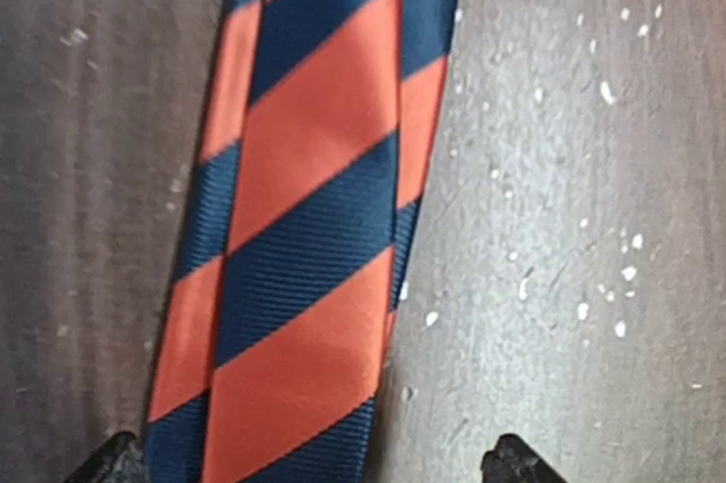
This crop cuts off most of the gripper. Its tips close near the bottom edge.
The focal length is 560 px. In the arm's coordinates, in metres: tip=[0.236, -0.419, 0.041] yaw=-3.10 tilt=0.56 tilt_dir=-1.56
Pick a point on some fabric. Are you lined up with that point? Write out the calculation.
Fabric: pixel (331, 70)
Spot straight below the gripper: (314, 439)
Offset right in the picture: about 0.003 m
Offset up in the picture: about 0.079 m
Picture right, in the arm's axes = (cos(yaw), sin(yaw)) = (cos(-3.10), sin(-3.10)) = (-0.999, -0.042)
Picture up, in the arm's axes = (-sin(yaw), cos(yaw)) = (0.042, -0.999)
Move = offset right * picture right + offset up * picture up = 0.003 * (-0.999, -0.042) + 0.079 * (0.042, -0.999) = (0.000, -0.079) m
New position = tip + move = (0.236, -0.419) + (0.000, -0.079) = (0.236, -0.498) m
Length of the move = sqrt(0.000^2 + (-0.079)^2) = 0.079 m
Lined up (within 0.02 m)? 0.079 >= 0.02, so no
